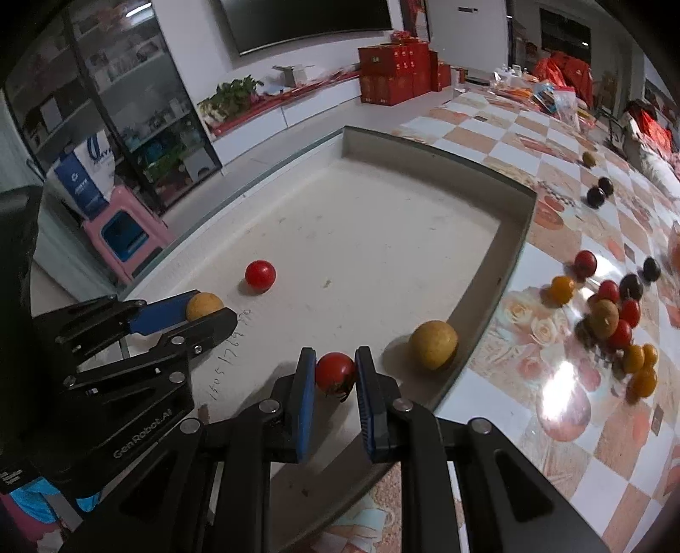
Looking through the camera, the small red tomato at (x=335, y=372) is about 10.7 centimeters away.
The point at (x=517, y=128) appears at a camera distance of 28.3 centimeters.
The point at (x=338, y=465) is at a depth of 10.7 centimeters.
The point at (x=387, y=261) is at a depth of 17.2 centimeters.
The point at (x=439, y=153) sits 19.8 centimeters from the camera.
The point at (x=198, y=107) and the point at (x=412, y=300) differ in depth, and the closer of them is the point at (x=412, y=300).
